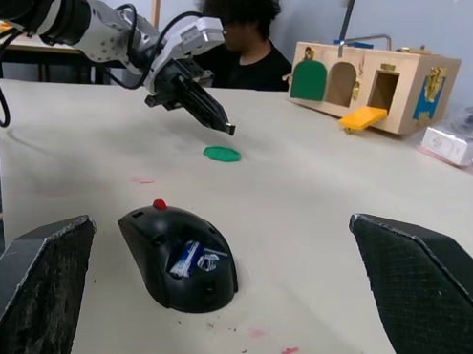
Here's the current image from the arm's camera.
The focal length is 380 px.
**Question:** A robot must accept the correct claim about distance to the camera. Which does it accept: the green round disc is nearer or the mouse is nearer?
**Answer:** The mouse is nearer.

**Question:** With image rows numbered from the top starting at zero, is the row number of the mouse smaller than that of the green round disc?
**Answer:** No.

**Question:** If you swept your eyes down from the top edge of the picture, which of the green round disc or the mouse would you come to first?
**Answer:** The green round disc.

